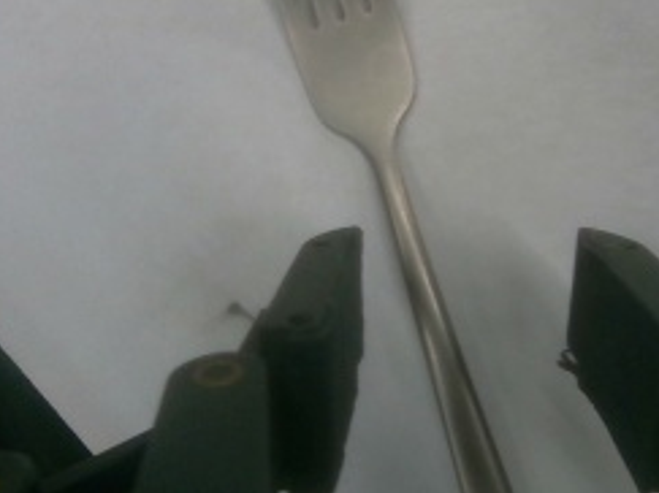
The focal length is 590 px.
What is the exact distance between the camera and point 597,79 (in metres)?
0.118

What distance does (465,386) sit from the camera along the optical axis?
12.4 centimetres

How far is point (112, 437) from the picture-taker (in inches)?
5.52

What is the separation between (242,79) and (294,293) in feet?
0.223

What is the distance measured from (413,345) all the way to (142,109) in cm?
7.9

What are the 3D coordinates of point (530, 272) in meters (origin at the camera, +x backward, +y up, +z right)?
(-0.122, -0.006, 0.043)

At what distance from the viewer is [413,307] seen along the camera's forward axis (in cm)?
12.6

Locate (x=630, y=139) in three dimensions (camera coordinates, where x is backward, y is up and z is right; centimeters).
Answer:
(-11.7, 2.3, 6.4)

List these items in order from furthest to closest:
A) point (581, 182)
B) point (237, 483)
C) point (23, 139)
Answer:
point (23, 139) > point (581, 182) > point (237, 483)

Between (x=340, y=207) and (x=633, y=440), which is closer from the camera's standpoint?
(x=633, y=440)

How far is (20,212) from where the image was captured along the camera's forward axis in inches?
5.62

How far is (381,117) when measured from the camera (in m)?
0.127

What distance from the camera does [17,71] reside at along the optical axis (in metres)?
0.142

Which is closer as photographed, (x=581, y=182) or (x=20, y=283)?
(x=581, y=182)

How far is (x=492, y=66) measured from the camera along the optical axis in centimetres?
12.3

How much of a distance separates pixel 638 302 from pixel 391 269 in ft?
0.200

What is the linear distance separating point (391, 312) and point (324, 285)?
0.047m

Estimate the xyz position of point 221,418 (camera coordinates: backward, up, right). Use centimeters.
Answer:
(-6.4, -1.8, -1.1)

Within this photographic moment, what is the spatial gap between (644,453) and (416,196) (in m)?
0.070

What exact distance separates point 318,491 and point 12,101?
11.5 cm

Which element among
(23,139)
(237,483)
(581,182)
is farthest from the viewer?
(23,139)

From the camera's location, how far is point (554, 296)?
12.1 cm

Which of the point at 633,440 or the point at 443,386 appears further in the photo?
the point at 443,386
